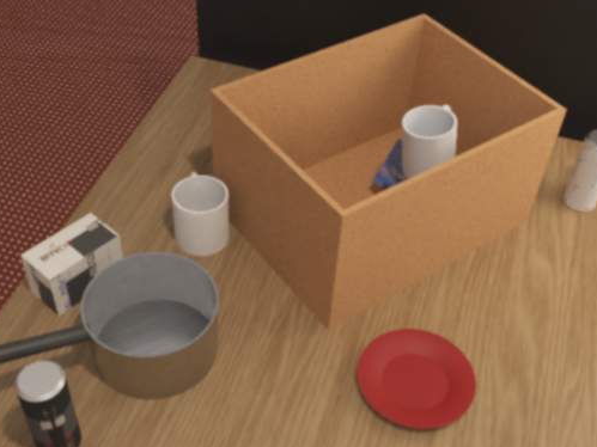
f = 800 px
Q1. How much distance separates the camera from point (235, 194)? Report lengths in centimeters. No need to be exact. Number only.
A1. 118

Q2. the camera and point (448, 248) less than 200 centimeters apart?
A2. yep

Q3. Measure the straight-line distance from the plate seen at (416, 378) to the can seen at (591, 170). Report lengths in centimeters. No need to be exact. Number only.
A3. 45

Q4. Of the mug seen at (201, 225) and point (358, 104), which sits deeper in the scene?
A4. point (358, 104)

